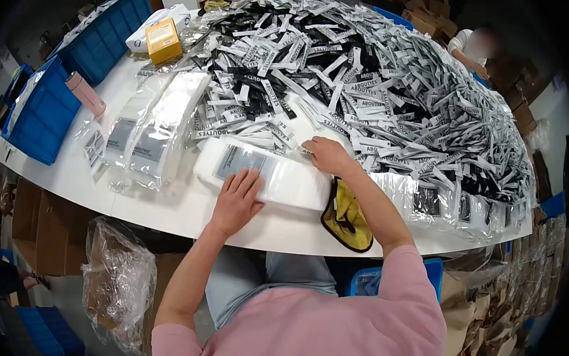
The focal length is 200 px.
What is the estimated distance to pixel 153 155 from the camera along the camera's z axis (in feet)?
1.32

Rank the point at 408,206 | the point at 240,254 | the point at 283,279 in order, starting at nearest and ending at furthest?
1. the point at 408,206
2. the point at 283,279
3. the point at 240,254

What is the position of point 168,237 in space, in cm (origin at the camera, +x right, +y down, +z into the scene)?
(-50.5, 26.2, 75.7)

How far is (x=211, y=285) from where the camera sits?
0.52 m

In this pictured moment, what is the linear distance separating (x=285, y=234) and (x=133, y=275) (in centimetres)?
58.4

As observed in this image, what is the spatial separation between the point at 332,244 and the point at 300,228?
8.9 centimetres

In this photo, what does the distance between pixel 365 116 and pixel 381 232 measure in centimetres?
34.5

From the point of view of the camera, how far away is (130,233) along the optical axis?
55.0cm

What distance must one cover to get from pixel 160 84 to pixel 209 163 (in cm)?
32.9

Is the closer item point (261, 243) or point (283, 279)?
point (261, 243)

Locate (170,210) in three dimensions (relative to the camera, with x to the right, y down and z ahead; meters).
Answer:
(-0.282, 0.081, 0.442)

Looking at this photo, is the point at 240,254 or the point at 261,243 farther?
the point at 240,254

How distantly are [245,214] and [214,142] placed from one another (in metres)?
0.20

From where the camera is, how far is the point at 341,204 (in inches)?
17.83

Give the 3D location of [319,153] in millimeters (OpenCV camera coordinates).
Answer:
(80, -56, 453)

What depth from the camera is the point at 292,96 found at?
58.7cm

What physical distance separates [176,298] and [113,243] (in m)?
0.65

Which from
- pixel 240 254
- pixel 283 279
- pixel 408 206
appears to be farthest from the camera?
pixel 240 254

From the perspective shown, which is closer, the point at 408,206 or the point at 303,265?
the point at 408,206

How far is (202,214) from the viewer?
0.44m

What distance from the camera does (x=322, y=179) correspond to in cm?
46.7

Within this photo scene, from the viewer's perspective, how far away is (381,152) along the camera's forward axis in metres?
0.52

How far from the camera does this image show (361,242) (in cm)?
45.3
